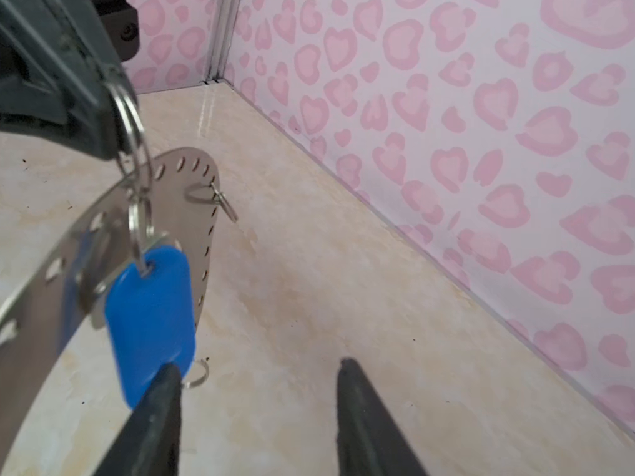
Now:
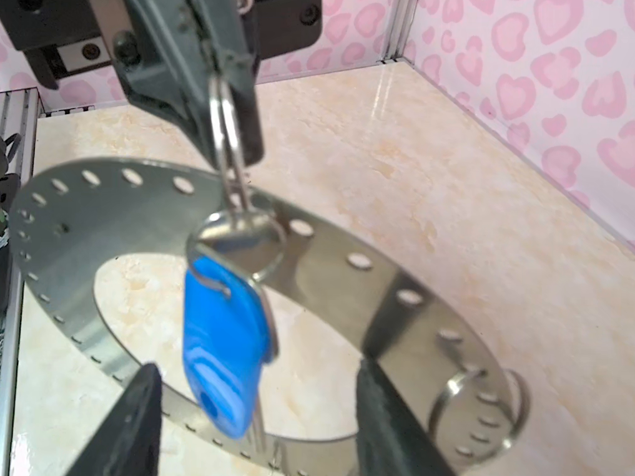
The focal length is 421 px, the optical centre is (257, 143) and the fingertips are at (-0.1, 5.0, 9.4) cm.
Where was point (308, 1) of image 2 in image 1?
[126, 20]
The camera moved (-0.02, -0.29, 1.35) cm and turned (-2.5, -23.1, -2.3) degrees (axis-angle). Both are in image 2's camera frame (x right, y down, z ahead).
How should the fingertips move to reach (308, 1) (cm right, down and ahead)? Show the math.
Match in image 1: (126, 20)
Lens distortion: small
With the camera's turn undone = (126, 20) rotated by (2.5, 23.1, 2.3) degrees = (305, 3)
Disparity in x = 305 − 308 = -3 px, too small to triangulate
Depth ≈ 14.4 cm
Right of the camera ≈ 1.8 cm
Down from the camera ≈ -4.6 cm
Offset = (right, down, depth) − fingertips = (1.8, -4.6, 14.4) − (-0.1, 5.0, 9.4) = (1.9, -9.6, 5.0) cm
Between the fingers? no
